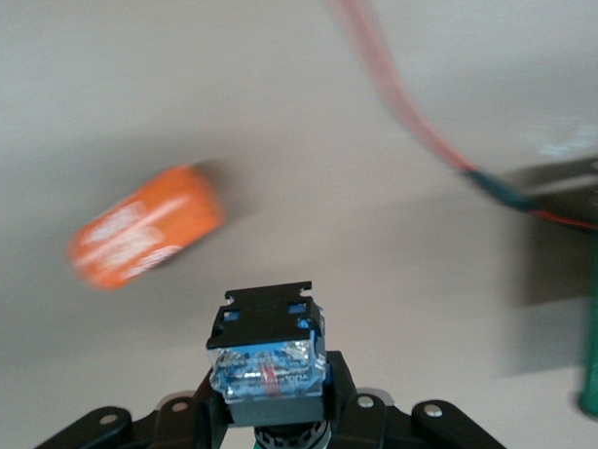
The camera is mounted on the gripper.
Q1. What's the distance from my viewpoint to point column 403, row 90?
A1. roughly 23.9 cm

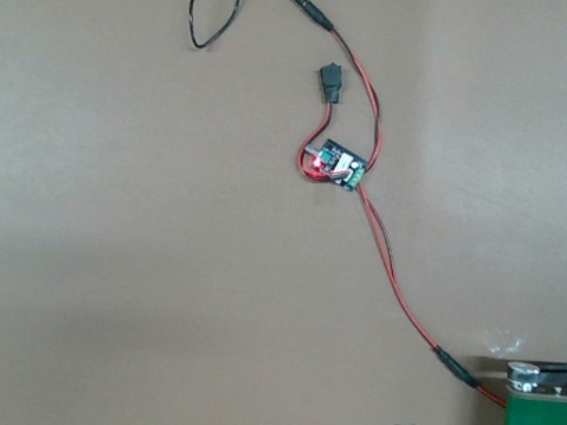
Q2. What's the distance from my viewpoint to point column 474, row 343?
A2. roughly 56.3 cm

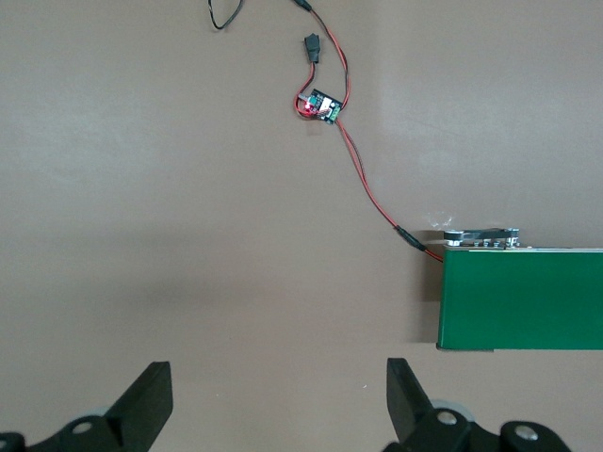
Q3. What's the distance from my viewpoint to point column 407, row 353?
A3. roughly 60.8 cm

